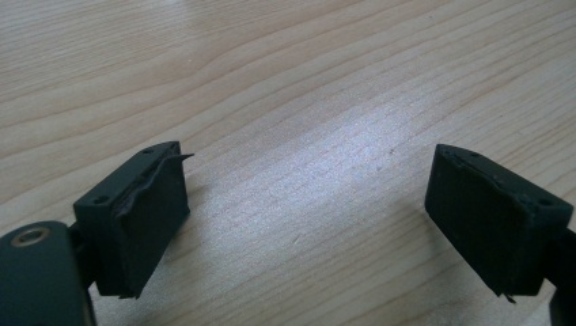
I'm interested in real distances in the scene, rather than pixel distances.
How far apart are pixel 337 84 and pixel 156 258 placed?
9.6cm

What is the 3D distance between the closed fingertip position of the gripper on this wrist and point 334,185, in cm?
1.0

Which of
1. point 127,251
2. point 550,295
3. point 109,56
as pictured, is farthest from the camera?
point 109,56

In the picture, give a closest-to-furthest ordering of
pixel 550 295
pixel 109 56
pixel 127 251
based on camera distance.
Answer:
1. pixel 127 251
2. pixel 550 295
3. pixel 109 56

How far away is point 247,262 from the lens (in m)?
0.096

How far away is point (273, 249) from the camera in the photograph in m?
0.098

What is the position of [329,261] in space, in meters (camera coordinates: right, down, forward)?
(0.014, 0.032, 0.097)

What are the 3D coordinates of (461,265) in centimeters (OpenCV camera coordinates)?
(5.9, 3.5, 9.9)

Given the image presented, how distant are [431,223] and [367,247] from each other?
2.6cm

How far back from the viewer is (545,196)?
0.209ft

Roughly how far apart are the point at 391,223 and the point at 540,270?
4.4 centimetres

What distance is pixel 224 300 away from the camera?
91 mm

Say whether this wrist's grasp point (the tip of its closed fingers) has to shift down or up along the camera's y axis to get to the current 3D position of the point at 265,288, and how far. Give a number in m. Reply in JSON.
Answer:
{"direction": "down", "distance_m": 0.038}

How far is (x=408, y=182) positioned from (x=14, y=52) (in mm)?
172

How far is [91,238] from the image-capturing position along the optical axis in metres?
0.062

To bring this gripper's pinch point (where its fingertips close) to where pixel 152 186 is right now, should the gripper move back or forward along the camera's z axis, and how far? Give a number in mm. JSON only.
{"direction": "back", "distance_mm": 39}

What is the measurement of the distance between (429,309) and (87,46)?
17.0cm

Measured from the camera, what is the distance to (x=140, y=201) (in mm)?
68

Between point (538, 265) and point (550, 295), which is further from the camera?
point (550, 295)

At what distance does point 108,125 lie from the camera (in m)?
0.113

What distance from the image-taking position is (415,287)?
3.76 inches

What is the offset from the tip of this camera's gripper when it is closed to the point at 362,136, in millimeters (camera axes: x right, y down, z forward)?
(20, -13, 7)

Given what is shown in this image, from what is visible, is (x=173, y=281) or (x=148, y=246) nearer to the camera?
(x=148, y=246)

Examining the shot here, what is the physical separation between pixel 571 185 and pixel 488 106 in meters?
0.043

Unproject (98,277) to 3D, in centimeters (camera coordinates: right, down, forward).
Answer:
(-4.2, 2.5, 6.5)

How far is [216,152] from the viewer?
0.366ft
